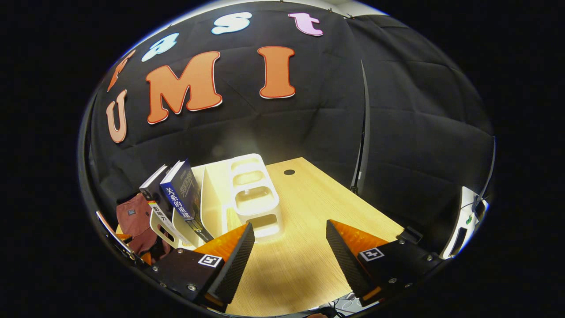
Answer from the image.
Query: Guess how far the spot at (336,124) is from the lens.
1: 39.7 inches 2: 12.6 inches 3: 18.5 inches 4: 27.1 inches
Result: 4
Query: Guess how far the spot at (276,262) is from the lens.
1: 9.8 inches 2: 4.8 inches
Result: 1
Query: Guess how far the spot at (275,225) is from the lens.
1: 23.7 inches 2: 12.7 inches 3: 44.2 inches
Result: 2
